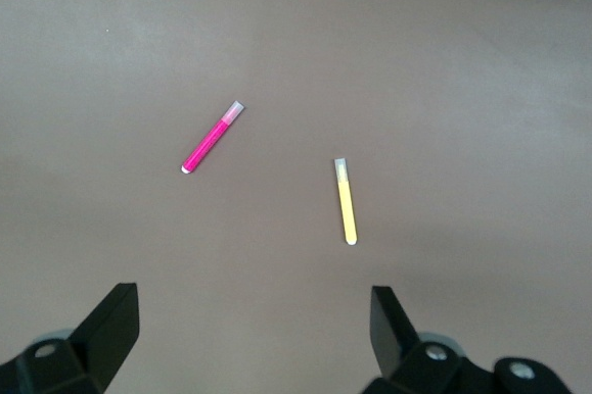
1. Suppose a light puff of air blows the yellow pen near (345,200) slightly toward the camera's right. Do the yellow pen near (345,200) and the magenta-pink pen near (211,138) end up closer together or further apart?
further apart
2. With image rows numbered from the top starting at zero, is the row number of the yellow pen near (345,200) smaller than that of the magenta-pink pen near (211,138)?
no
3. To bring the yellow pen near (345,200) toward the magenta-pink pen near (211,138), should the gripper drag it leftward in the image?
yes
